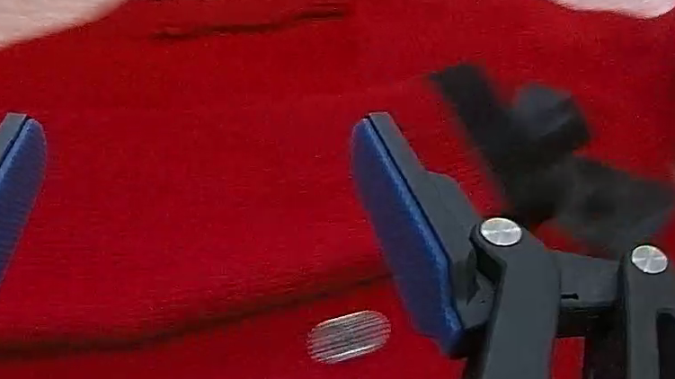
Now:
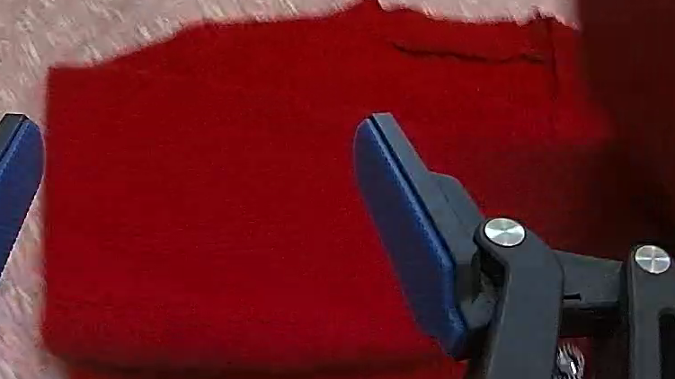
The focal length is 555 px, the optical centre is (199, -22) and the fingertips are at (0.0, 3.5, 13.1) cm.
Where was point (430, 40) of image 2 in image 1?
[198, 21]
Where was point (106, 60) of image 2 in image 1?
out of view
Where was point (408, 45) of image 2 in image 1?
[175, 30]
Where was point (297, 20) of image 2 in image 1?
[58, 31]
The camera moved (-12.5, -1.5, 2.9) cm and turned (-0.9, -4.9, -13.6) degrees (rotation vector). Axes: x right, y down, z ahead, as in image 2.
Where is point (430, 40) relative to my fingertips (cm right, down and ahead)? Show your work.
Same point in image 1: (198, 21)
Lens distortion: too large to triangulate
Depth ≈ 32.7 cm
Right of the camera ≈ 14.5 cm
Down from the camera ≈ 3.9 cm
Offset = (right, down, depth) − fingertips = (14.5, 3.9, 32.7) − (0.0, 3.5, 13.1) = (14.5, 0.4, 19.6) cm
Between the fingers? no
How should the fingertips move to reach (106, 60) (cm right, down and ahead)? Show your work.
Same point in image 1: out of view, so can't triangulate
Depth ≈ 28.3 cm
Right of the camera = (x − centre x) × depth ÷ focal length = (106 − 199) × 28.3 ÷ 555 = -4.7 cm
Down from the camera = (y − centre y) × depth ÷ focal length = (60 − (-22)) × 28.3 ÷ 555 = 4.2 cm
Offset = (right, down, depth) − fingertips = (-4.7, 4.2, 28.3) − (0.0, 3.5, 13.1) = (-4.7, 0.7, 15.2) cm
Between the fingers? no
